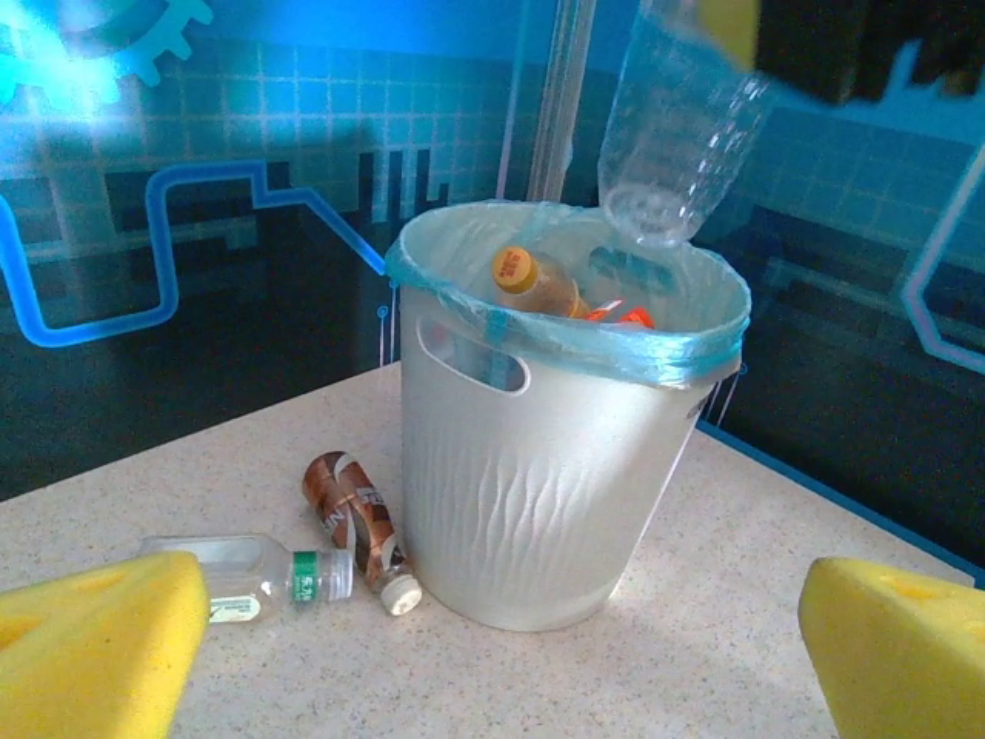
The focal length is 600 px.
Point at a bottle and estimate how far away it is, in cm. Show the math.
Pixel: (254, 576)
Edges: (245, 534), (246, 620)
Apparent span = √((246 - 245)² + (620 - 534)²) = 86 px
Physical span ≈ 6.6 cm
Distance = focal length · physical span / apparent span = 600 · 6.6 / 86 = 46.0 cm
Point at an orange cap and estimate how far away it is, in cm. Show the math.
Pixel: (514, 268)
Edges: (515, 247), (515, 293)
Apparent span = 293 - 247 = 46 px
Physical span ≈ 3.2 cm
Distance = focal length · physical span / apparent span = 600 · 3.2 / 46 = 41.7 cm
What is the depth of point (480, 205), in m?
0.536
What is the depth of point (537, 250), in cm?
58.1
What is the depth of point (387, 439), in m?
0.713
